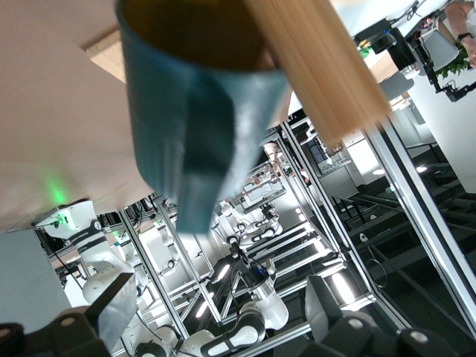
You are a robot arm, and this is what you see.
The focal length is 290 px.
Query: For a student exercise: find the displacement, in the gripper frame, from the fingertips to the cup seen at [201, 105].
Result: 0.4 centimeters left, 9.6 centimeters up, 4.5 centimeters back
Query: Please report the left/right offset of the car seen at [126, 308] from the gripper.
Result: Not in view
